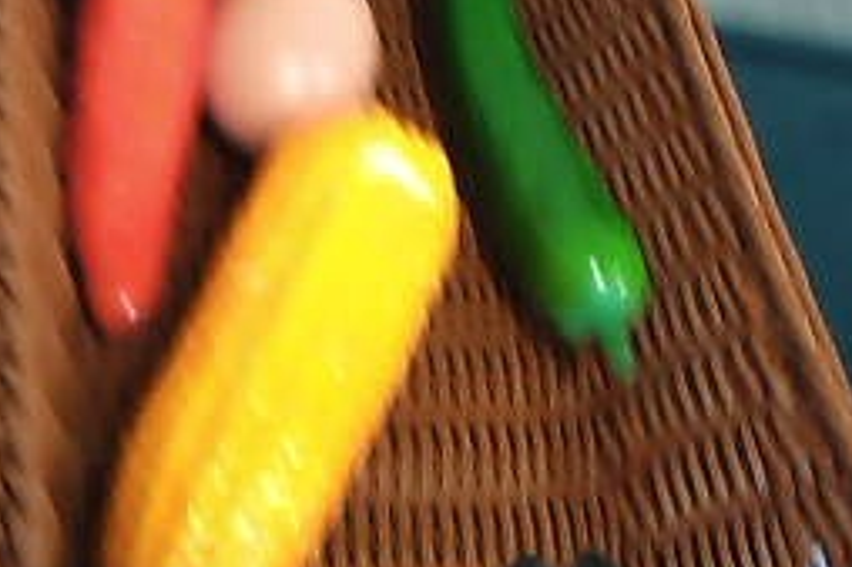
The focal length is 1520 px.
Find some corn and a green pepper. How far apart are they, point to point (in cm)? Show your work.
Corn: at (263, 410), depth ≈ 29.3 cm
Green pepper: at (555, 226), depth ≈ 37.9 cm
Gap across the image ≈ 6.6 cm
Depth gap = 37.9 − 29.3 = 8.6 cm
Total distance = √(gap across the image² + depth gap²) = √(6.6² + 8.6²) = 10.8 cm
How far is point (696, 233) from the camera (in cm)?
39.2
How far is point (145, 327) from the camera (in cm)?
34.2
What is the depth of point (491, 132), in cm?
40.2
